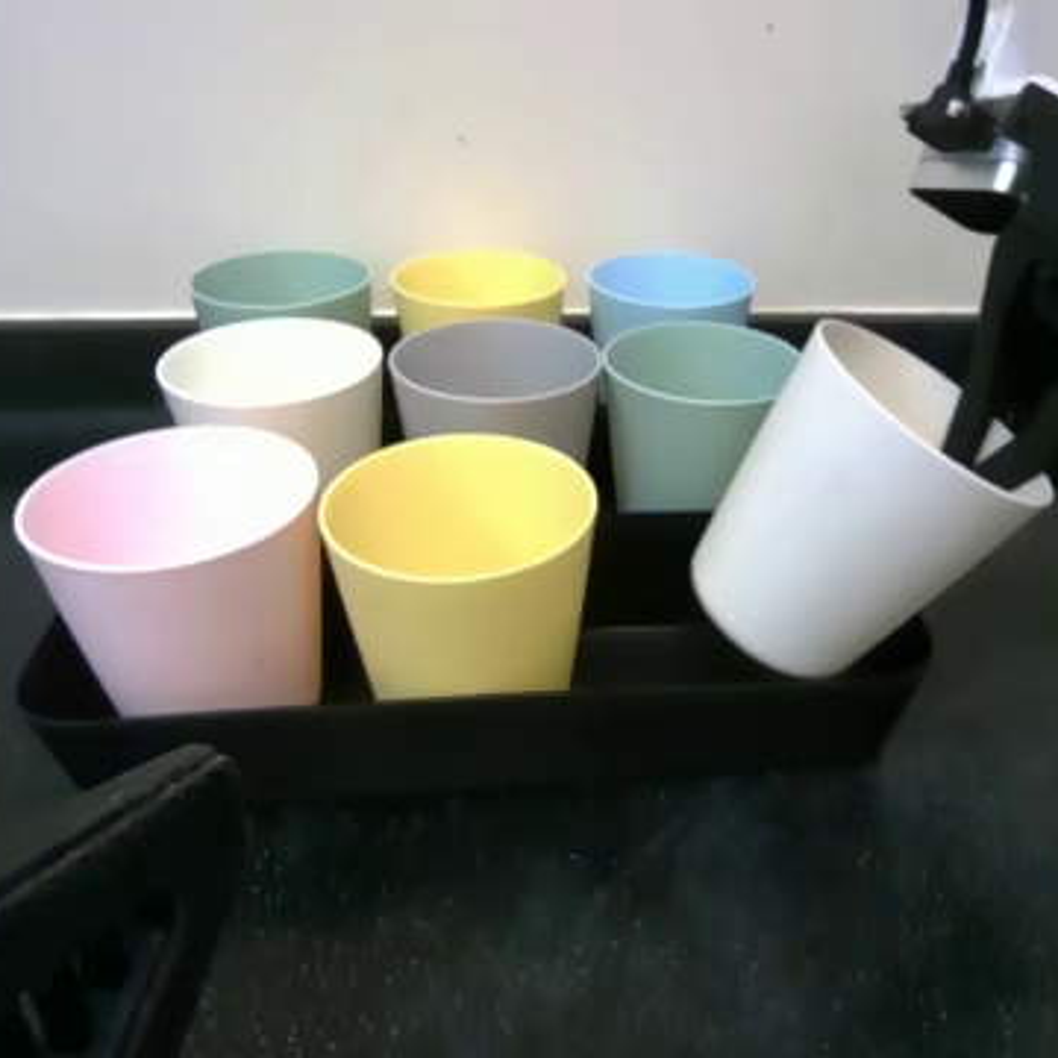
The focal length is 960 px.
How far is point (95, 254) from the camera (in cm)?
44.9
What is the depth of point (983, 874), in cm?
26.8
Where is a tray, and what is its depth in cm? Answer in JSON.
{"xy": [603, 733], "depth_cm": 27.1}
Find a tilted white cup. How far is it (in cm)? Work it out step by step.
Position in the image: (856, 504)
Edge pixels: (761, 428), (929, 601)
Apparent span = √((929 − 761)² + (601 − 428)²) = 241 px
Real span ≈ 6.4 cm
Distance = focal length × real span / apparent span = 960 × 6.4 / 241 = 25.5 cm
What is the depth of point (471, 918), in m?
0.249
